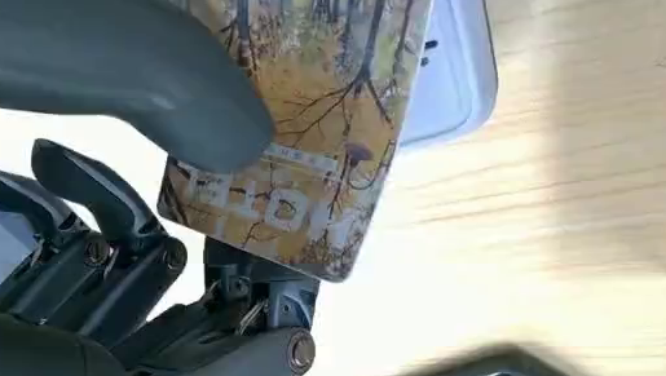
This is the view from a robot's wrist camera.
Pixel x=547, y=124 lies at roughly 8.1 in from the camera.
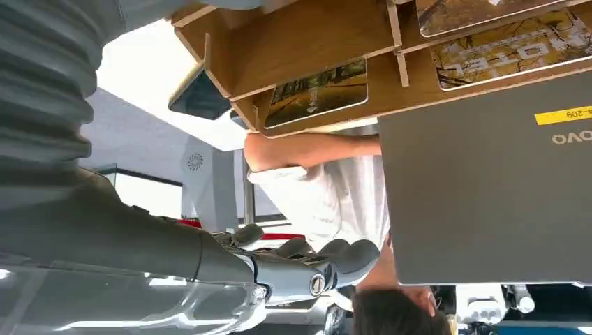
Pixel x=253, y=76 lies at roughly 7.6 in from the camera.
